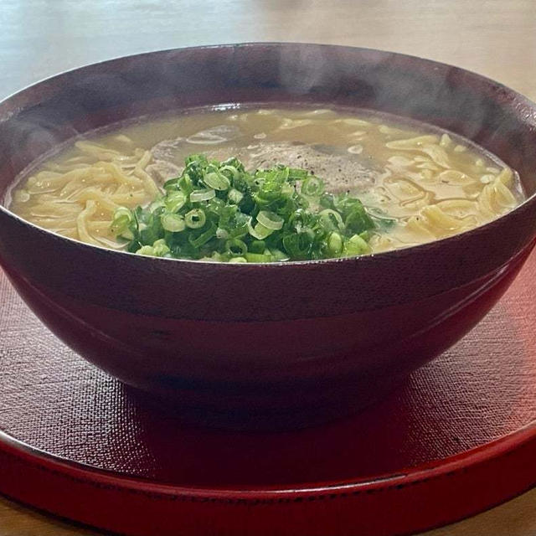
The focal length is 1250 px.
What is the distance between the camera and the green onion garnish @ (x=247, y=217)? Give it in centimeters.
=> 38.9
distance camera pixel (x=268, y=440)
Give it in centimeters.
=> 37.3
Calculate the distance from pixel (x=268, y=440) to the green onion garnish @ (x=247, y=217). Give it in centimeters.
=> 7.0
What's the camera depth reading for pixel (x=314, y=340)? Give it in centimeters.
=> 34.2
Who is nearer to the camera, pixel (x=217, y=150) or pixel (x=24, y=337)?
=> pixel (x=24, y=337)
